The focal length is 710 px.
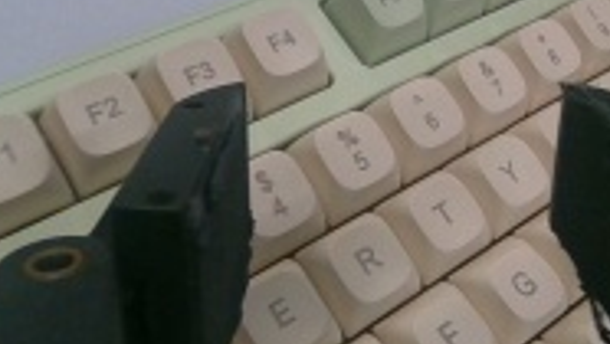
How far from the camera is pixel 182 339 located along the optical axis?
76 millimetres

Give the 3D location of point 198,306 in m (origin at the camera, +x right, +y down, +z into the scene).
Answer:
(-0.011, 0.014, 0.075)

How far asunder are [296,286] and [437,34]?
0.07m

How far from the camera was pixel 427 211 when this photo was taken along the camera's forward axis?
13.6 centimetres

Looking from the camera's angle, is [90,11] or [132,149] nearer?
[132,149]

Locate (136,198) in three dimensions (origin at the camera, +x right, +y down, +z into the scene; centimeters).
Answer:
(-1.7, 0.3, 7.4)

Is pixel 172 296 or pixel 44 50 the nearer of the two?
pixel 172 296

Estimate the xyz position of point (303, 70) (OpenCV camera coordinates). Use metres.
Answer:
(0.000, -0.020, 0.141)

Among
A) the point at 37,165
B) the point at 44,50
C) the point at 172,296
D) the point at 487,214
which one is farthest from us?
the point at 44,50

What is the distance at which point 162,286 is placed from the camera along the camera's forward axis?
74mm

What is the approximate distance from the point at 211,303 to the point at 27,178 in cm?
5.5

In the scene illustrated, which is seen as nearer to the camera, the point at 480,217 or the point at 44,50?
the point at 480,217

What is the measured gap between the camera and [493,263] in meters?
0.14

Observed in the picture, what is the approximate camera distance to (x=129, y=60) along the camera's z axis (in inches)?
5.26

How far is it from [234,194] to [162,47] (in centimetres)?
5.6

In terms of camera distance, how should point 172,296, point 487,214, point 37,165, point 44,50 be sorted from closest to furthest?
point 172,296, point 37,165, point 487,214, point 44,50

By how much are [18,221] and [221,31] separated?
0.170 feet

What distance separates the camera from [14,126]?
120 mm

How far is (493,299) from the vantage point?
0.429 feet

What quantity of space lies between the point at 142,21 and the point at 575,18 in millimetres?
109

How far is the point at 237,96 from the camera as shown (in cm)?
9.7

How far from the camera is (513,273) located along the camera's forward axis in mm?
134

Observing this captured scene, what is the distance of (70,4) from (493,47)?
0.11m
